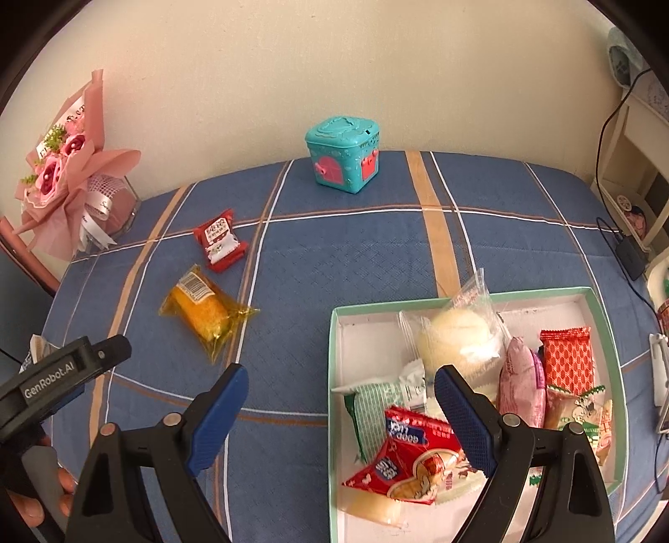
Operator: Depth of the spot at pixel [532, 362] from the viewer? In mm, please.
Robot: About 145 millimeters
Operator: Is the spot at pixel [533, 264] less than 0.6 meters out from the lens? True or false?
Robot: True
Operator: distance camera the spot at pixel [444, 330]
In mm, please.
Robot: About 168 millimeters
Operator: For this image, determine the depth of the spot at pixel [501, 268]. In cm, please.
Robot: About 24.1 centimeters
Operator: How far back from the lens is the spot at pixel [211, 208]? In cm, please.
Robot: About 35.7 centimeters
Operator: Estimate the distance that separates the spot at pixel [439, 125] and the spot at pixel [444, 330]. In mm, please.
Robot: About 383 millimeters
